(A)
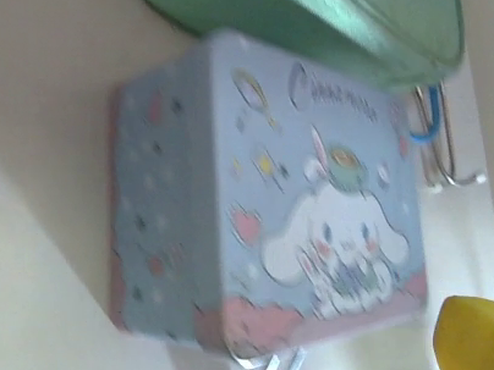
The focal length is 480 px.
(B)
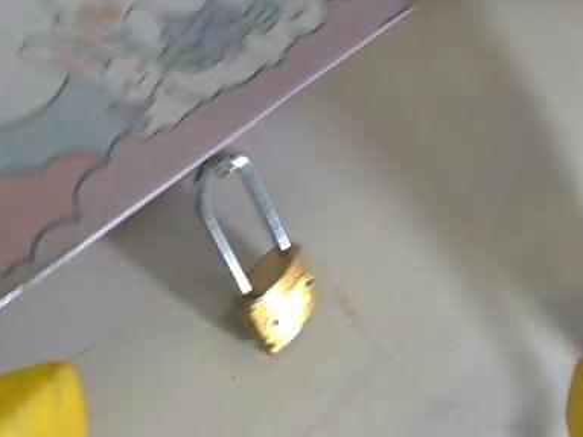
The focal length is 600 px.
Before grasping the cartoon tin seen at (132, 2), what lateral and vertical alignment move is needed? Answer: left 4 cm, then up 5 cm
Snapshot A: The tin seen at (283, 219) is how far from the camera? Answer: 20 cm
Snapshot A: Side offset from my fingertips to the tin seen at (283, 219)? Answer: right 4 cm
